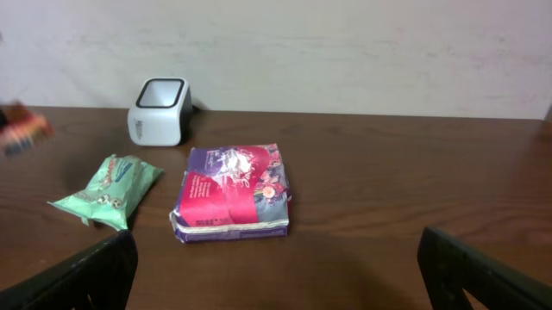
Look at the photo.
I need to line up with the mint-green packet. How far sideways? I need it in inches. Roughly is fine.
7 in to the left

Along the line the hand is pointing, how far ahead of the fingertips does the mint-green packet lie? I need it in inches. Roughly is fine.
7 in

